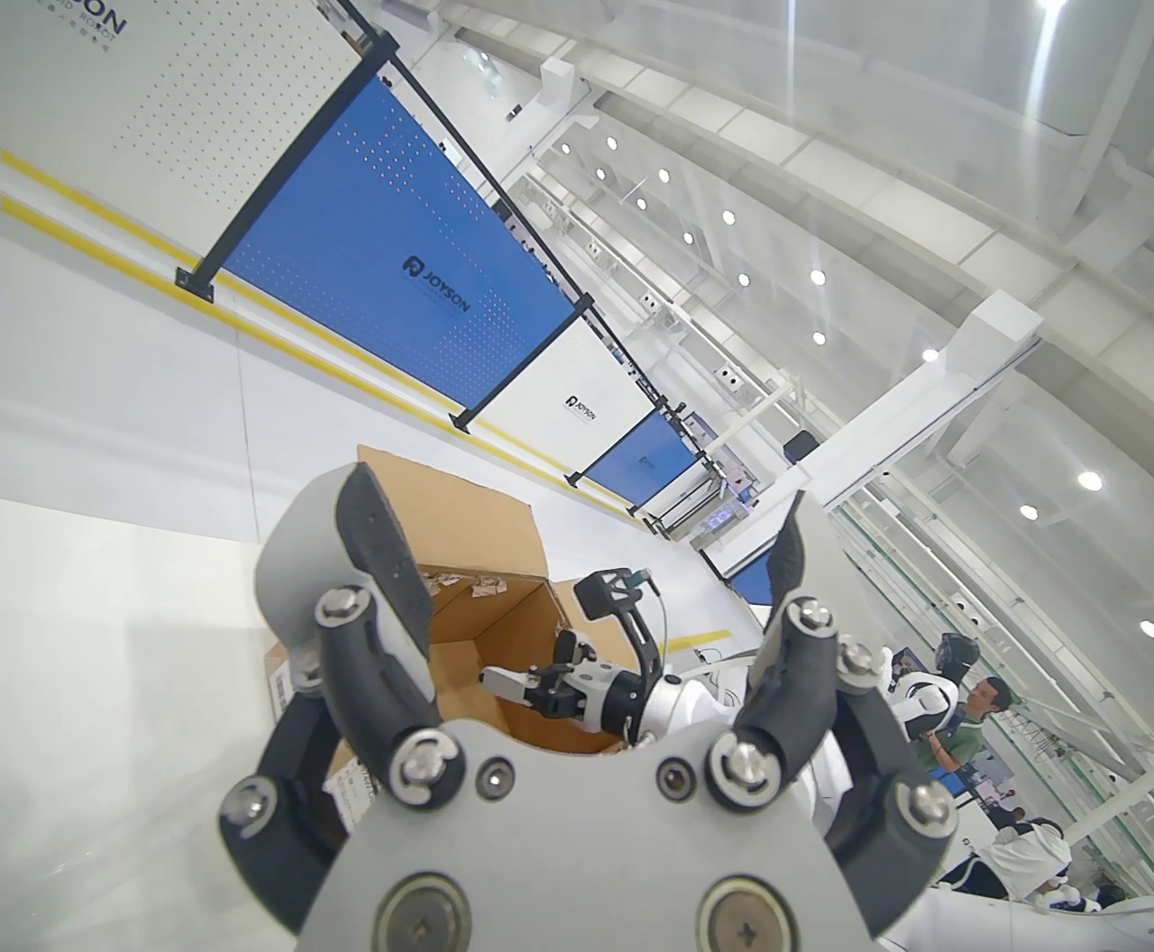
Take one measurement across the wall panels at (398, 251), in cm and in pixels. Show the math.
Actual size ≈ 141.0 cm
Edge pixels: (296, 170), (529, 356)
Size in the image = √((529 - 296)² + (356 - 170)²) = 298 px
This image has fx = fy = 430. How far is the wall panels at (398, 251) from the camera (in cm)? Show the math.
Distance = focal length × actual size / size in the image = 430 × 141.0 / 298 = 203.5 cm
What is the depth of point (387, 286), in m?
1.987
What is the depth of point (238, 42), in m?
1.183
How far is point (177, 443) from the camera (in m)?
1.135
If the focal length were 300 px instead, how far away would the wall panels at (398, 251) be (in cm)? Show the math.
Distance = focal length × actual size / size in the image = 300 × 141.0 / 298 = 141.9 cm
